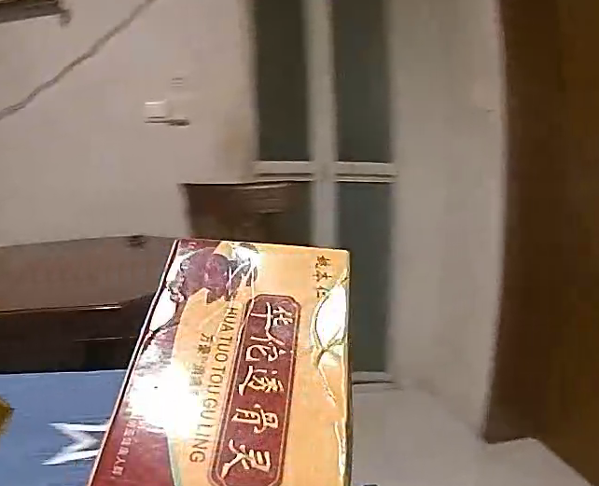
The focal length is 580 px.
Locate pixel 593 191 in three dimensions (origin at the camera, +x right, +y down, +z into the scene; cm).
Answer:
(99.1, -21.6, 175.3)

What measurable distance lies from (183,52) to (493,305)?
5.068ft

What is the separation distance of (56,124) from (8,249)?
0.548m

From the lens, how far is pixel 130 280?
4.428 feet

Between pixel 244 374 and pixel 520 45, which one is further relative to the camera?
pixel 520 45

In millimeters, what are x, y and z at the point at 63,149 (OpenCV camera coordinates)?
(-922, -406, 2156)

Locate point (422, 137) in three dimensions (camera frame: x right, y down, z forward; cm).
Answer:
(54.5, -47.7, 248.2)

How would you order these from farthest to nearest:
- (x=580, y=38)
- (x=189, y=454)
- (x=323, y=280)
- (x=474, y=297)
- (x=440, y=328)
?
(x=440, y=328) → (x=474, y=297) → (x=580, y=38) → (x=323, y=280) → (x=189, y=454)

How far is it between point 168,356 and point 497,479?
1.906 metres

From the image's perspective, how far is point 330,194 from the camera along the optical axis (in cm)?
249.0

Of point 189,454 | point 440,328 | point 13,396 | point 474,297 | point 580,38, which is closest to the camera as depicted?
point 189,454

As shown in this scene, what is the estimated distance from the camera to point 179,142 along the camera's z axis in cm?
225.7

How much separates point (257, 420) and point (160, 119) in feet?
7.368

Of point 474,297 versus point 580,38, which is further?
point 474,297

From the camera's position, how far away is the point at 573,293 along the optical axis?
185.7 cm

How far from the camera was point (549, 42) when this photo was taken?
6.188ft

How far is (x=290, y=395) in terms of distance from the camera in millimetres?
126

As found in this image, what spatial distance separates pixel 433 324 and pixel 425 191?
589 millimetres

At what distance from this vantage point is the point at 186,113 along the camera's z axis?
2254 mm

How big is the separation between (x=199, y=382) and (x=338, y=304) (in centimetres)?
4.4

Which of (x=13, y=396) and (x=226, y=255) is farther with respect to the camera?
(x=13, y=396)

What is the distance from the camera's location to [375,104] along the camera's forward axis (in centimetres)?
247.4

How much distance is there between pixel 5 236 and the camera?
6.980 ft
